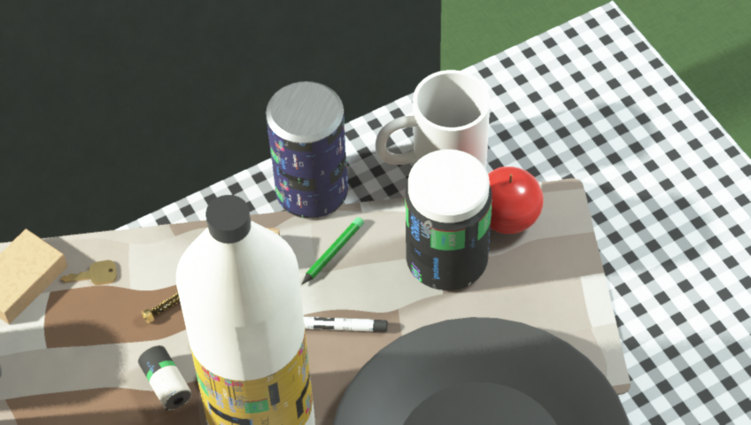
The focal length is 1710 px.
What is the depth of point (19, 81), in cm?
184.5
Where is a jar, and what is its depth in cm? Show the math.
Location: (447, 220)
Opposite edges: (406, 220), (490, 220)
Span in the image = 490 − 406 = 84 px
Actual span ≈ 7.0 cm
Distance from the camera = focal length × actual span ÷ span in the image = 1710 × 7.0 ÷ 84 = 142.5 cm
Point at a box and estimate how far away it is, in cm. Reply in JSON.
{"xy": [27, 273], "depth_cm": 148.4}
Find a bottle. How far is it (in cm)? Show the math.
Location: (245, 320)
Opposite edges: (184, 319), (302, 306)
Span in the image = √((302 − 184)² + (319 − 306)²) = 119 px
Actual span ≈ 8.6 cm
Distance from the camera = focal length × actual span ÷ span in the image = 1710 × 8.6 ÷ 119 = 123.6 cm
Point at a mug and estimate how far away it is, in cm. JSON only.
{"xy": [445, 110], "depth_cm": 155.4}
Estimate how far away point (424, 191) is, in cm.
140.4
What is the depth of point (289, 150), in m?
1.452
